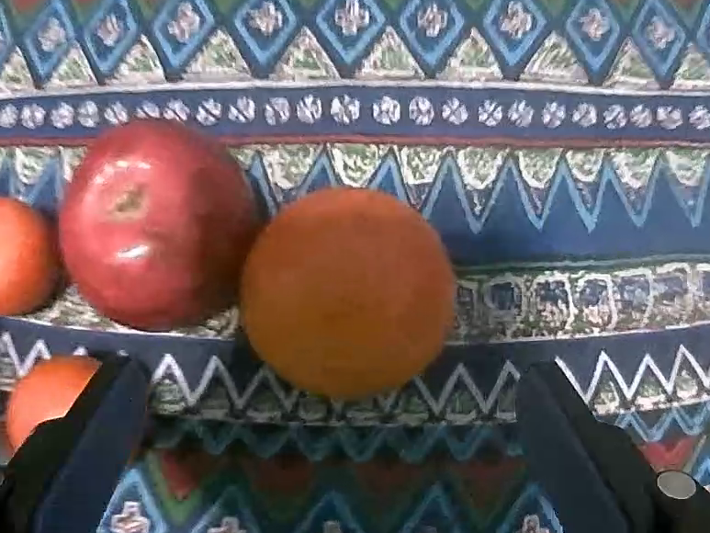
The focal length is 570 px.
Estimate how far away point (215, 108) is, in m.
0.231
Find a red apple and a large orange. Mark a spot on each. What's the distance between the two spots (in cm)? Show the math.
Red apple: at (161, 217), depth ≈ 16.1 cm
Large orange: at (344, 278), depth ≈ 15.6 cm
Gap across the image ≈ 5.6 cm
Depth gap = 16.1 - 15.6 = 0.5 cm
Straight-line distance = sqrt(gap across the image^2 + depth gap^2) = sqrt(5.6^2 + 0.5^2) = 5.6 cm
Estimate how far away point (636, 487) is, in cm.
7.0
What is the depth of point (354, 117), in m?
0.227
